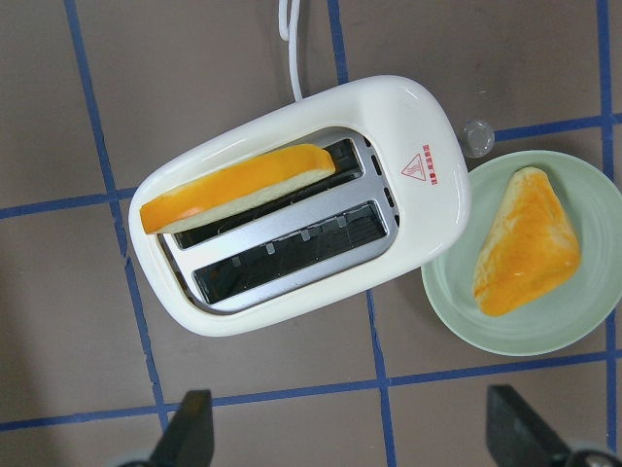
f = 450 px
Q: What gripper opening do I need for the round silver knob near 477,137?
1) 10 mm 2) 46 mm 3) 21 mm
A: 3) 21 mm
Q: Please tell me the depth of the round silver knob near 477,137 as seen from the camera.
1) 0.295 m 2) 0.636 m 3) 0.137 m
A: 1) 0.295 m
